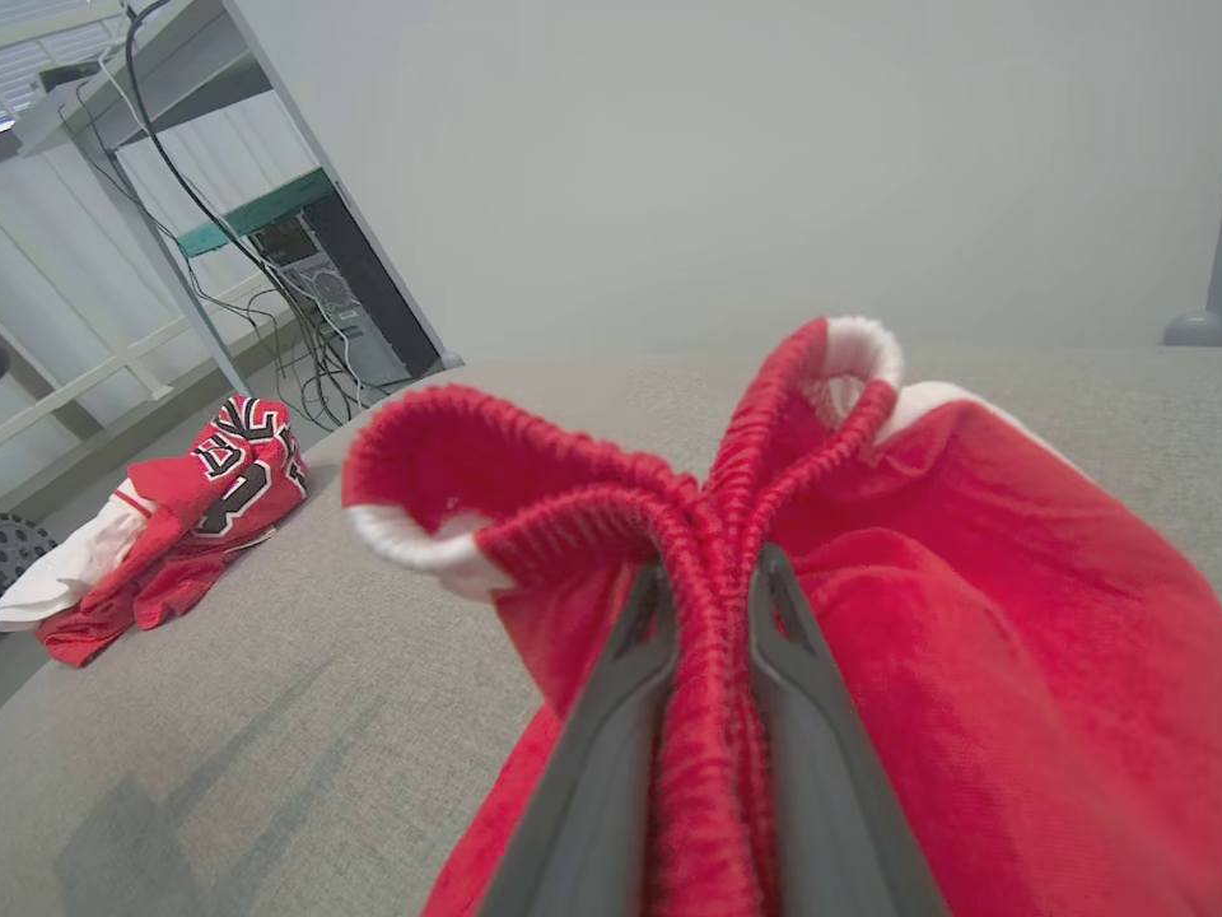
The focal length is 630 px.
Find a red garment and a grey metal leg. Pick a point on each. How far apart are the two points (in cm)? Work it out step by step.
Red garment: pixel (218, 492), depth ≈ 37.7 cm
Grey metal leg: pixel (105, 163), depth ≈ 129.3 cm
Offset across the image ≈ 123.8 cm
Depth offset = 129.3 - 37.7 = 91.6 cm
Total distance = √(offset across the image² + depth offset²) = √(123.8² + 91.6²) = 154.0 cm
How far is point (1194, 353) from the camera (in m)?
0.274
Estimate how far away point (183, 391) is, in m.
2.269
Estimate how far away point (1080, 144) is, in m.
0.454
